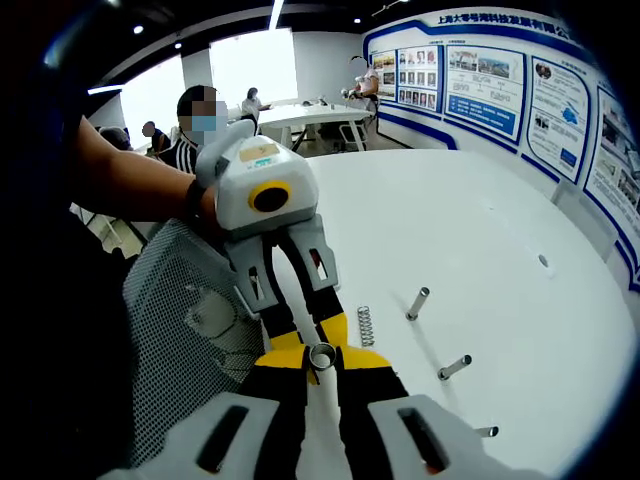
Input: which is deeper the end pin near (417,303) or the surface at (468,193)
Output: surface at (468,193)
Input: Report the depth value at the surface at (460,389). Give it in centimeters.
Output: 16.9
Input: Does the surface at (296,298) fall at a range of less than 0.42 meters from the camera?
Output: yes
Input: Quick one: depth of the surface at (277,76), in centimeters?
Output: 315.9
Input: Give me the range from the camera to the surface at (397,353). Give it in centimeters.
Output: 22.1
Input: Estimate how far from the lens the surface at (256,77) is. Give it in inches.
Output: 120.3
